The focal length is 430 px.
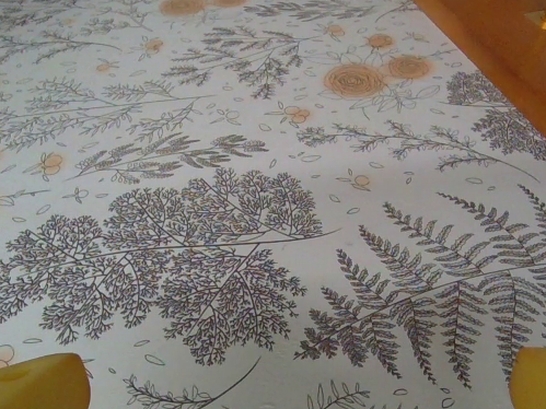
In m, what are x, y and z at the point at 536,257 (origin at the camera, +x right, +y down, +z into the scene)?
(0.120, 0.024, 0.186)

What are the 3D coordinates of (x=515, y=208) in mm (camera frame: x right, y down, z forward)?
(120, 2, 205)

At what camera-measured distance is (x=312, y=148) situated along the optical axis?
0.24 m

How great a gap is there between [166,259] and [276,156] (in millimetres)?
84

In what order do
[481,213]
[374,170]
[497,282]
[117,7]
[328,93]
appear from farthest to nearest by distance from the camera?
[117,7], [328,93], [374,170], [481,213], [497,282]

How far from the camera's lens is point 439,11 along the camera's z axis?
0.32 meters

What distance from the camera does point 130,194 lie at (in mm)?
229

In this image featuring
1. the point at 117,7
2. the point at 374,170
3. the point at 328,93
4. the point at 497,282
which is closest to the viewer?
the point at 497,282

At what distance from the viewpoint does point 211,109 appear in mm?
273

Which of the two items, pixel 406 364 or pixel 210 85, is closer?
pixel 406 364

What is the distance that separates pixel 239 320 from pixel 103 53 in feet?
0.81

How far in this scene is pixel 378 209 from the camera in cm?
21.1

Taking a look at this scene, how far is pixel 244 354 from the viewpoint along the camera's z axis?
0.17m

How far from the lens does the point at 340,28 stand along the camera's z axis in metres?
0.33

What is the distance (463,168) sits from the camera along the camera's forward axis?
0.737 feet

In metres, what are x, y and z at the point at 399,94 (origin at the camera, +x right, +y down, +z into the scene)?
(0.082, -0.071, 0.271)

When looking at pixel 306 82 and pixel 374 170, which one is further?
pixel 306 82

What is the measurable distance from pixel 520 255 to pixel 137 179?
19.5cm

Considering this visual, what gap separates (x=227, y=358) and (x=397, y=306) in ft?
0.24

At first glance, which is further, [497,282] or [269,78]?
[269,78]

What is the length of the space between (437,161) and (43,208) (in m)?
0.21

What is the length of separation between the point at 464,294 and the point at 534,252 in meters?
0.04

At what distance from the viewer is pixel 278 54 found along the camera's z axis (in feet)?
1.02
